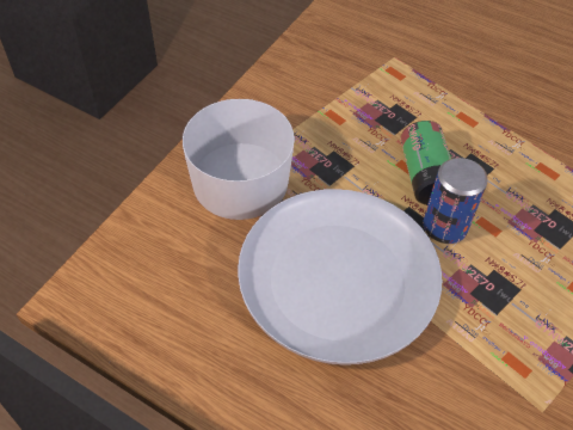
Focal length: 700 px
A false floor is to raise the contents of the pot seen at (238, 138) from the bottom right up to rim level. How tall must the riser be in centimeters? 9.2 centimetres
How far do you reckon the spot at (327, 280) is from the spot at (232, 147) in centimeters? 28.3 centimetres
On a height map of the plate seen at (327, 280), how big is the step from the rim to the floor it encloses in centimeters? 3.0 centimetres
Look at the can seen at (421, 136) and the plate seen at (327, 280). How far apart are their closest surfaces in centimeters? 3.9 centimetres
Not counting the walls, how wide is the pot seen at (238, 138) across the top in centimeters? 15.9 centimetres
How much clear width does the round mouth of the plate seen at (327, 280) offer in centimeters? 27.5 centimetres
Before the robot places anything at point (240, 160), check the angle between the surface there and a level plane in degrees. 0 deg
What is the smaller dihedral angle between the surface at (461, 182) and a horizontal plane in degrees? 0 deg
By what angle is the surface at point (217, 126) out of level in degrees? 86 deg
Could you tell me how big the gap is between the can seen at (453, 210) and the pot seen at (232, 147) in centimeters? 20.4 centimetres
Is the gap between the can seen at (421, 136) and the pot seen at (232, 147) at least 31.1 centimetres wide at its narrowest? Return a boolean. False
